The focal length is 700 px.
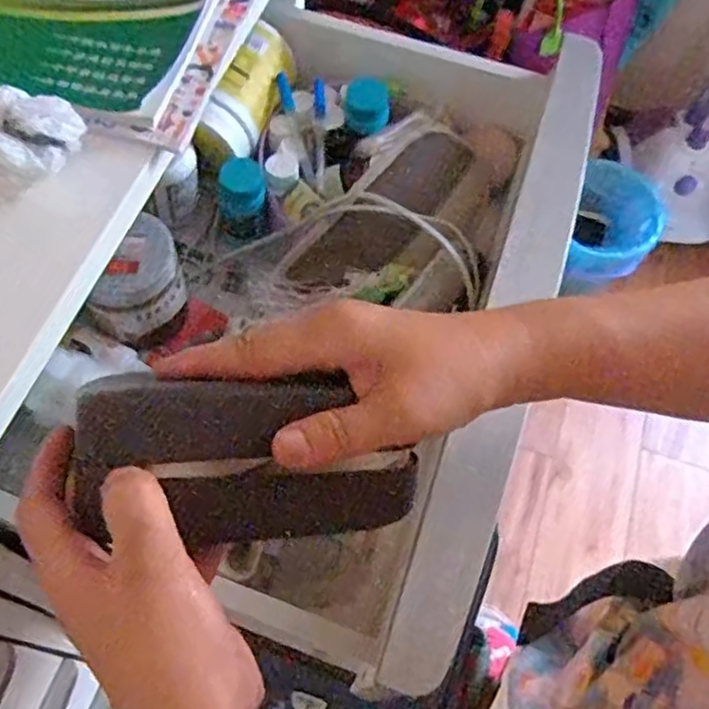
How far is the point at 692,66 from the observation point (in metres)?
1.628

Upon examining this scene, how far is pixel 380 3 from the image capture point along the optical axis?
1281 millimetres

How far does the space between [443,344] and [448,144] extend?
355 mm

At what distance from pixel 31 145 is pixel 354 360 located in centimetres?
27.6

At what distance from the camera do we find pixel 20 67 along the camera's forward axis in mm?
498

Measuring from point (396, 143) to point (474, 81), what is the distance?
0.095 metres

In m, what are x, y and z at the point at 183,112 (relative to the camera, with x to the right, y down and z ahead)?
(-0.125, -0.176, 0.505)

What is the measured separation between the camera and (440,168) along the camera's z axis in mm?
612

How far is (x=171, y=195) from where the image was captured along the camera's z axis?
0.612 m

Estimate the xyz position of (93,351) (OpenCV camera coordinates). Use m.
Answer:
(-0.210, -0.002, 0.555)

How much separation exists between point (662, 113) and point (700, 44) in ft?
0.515

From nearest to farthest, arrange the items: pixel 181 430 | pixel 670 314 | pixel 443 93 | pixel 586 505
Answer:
pixel 181 430 → pixel 670 314 → pixel 443 93 → pixel 586 505

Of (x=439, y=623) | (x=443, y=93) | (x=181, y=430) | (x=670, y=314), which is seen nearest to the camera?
(x=181, y=430)

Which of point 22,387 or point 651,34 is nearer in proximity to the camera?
point 22,387

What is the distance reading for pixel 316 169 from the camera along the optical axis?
637 millimetres

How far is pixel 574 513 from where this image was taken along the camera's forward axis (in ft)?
4.539

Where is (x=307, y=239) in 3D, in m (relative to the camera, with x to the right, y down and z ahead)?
(-0.040, -0.096, 0.585)

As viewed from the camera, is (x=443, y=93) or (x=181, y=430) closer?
(x=181, y=430)

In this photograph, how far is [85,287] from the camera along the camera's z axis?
484mm

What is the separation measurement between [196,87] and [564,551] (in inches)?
45.77

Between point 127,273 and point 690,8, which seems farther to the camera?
point 690,8

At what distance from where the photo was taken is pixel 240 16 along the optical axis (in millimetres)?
551

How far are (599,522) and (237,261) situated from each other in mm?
1021
